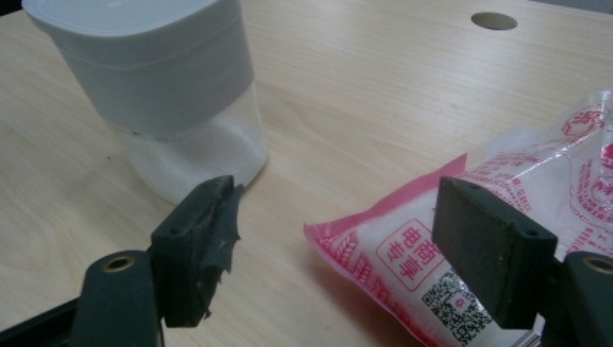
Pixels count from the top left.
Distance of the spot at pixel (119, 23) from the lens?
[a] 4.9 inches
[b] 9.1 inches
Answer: [a] 4.9 inches
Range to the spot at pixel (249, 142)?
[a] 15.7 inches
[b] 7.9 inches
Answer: [b] 7.9 inches
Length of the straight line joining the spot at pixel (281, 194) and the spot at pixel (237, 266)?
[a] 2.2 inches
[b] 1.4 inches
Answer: [a] 2.2 inches
